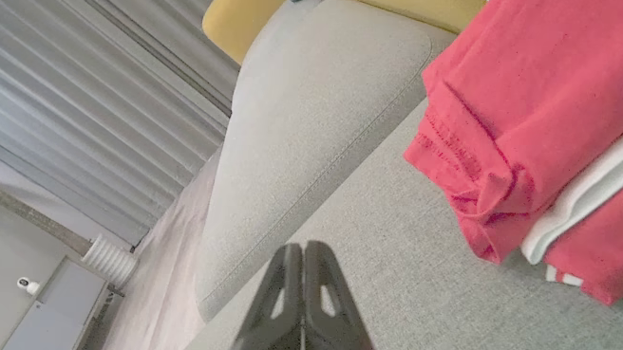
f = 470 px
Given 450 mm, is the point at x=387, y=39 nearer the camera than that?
No.
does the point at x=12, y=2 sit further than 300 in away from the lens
No.
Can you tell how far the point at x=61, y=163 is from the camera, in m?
3.974 m.
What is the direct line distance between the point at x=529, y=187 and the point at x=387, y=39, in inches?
22.7 in.
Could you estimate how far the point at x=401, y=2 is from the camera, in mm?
785 mm.
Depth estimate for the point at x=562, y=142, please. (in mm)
176 mm.
